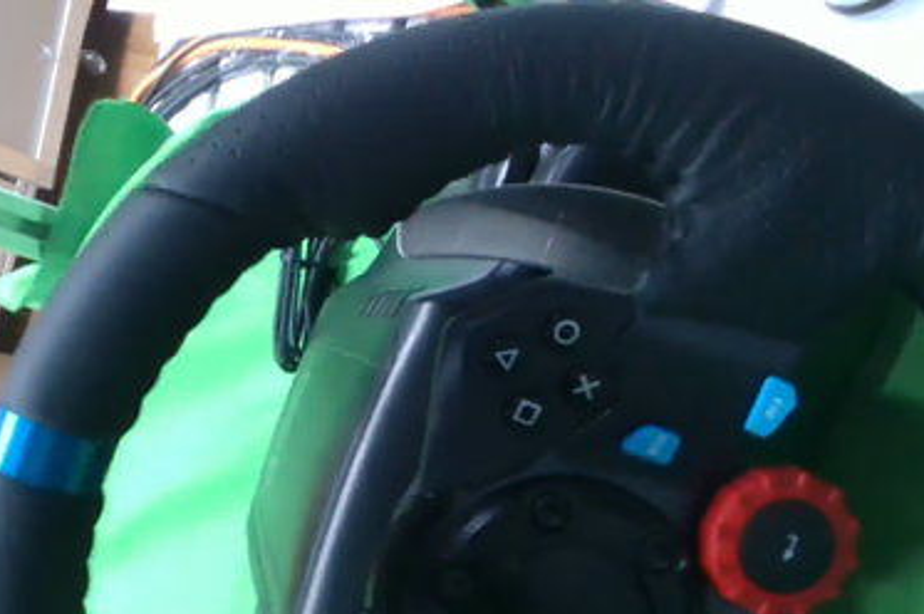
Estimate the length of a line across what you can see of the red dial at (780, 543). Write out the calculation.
Physical size: about 3.8 cm
Edge pixels: (699, 543), (855, 543)
Size in pixels = 855 - 699 = 156 px
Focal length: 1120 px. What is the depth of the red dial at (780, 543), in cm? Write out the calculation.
Depth = focal length * physical size / size in pixels = 1120 * 3.8 / 156 = 27.3 cm
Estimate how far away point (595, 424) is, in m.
0.263
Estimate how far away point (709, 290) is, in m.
0.252
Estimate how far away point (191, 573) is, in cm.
57.7
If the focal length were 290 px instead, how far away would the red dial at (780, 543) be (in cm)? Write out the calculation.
Depth = focal length * physical size / size in pixels = 290 * 3.8 / 156 = 7.1 cm
